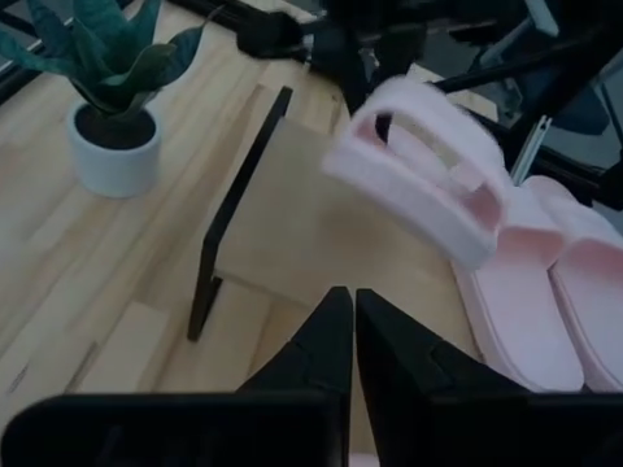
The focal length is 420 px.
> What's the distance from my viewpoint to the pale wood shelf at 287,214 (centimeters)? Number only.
35.4
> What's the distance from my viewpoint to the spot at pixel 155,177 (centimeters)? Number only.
50.1
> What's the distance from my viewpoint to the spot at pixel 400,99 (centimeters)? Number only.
27.6
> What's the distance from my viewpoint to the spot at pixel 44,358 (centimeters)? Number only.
36.8
